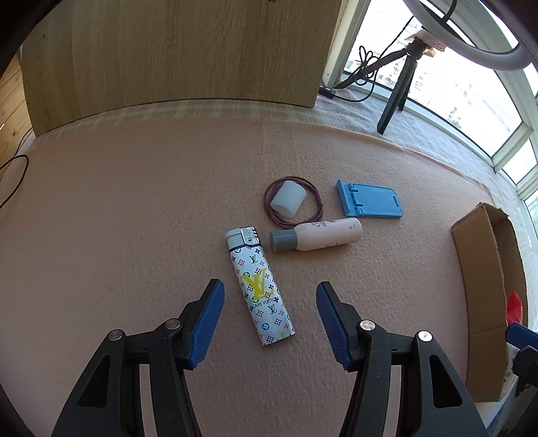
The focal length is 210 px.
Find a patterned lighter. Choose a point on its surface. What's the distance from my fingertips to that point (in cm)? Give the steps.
Where the fingertips would meet: pixel (269, 283), depth ≈ 13.1 cm
Patterned lighter: pixel (268, 310), depth ≈ 12.2 cm
Forward = object depth - fingertip depth = 12.2 - 13.1 = -0.9 cm
Right of the fingertips ≈ -0.1 cm
Down from the fingertips ≈ 1.6 cm
Total distance = sqrt(forward^2 + right^2 + down^2) = sqrt((-0.9)^2 + (-0.1)^2 + 1.6^2) = 1.8 cm
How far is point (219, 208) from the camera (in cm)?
16.0
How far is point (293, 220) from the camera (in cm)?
16.6
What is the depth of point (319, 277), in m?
0.148
